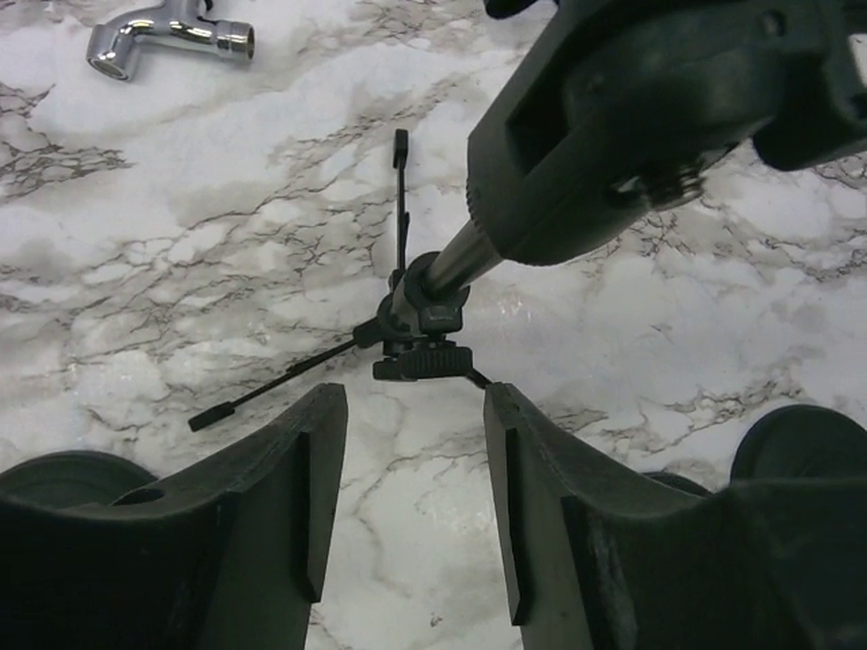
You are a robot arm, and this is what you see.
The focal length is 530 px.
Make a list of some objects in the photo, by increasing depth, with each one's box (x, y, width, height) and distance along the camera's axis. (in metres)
dark green round object: [0, 451, 157, 58], 0.258 m
chrome faucet: [87, 0, 168, 81], 0.272 m
dark green round object: [730, 405, 137, 76], 0.331 m

